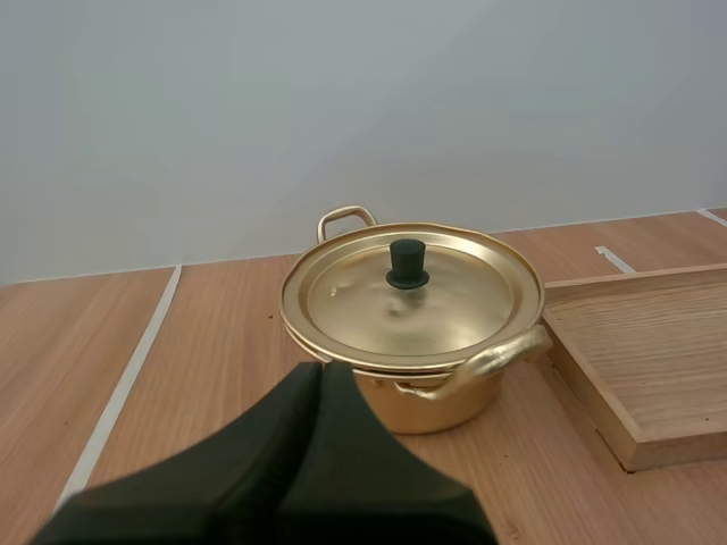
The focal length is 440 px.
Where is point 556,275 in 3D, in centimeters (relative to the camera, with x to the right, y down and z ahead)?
(17.7, 0.4, 42.4)

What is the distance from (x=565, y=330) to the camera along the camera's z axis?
33.9 cm

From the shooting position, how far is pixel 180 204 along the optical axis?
450 millimetres

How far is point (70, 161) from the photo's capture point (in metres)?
0.415

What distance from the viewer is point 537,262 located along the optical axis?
17.60 inches

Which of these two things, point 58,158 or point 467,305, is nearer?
point 467,305

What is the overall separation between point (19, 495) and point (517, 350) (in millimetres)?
289

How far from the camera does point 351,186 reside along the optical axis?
463mm

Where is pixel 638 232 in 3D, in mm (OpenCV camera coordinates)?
(300, -44, 491)

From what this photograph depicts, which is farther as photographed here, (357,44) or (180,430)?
(357,44)

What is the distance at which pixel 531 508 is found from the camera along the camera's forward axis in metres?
0.230

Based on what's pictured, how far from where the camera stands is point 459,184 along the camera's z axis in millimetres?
477

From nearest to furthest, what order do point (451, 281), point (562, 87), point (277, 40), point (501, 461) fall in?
1. point (501, 461)
2. point (451, 281)
3. point (277, 40)
4. point (562, 87)

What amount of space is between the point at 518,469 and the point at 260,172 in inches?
13.66

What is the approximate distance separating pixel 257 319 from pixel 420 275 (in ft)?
0.576

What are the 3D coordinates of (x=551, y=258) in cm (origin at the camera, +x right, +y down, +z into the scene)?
(18.5, -1.3, 45.2)

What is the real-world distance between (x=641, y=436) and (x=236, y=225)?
39.5cm

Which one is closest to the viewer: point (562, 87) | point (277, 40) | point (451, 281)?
point (451, 281)

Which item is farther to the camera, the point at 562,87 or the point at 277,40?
the point at 562,87

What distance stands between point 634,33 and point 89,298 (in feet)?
1.931

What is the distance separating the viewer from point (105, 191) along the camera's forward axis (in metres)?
0.433

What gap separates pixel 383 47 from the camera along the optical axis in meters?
0.397

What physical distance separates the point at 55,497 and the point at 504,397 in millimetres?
277
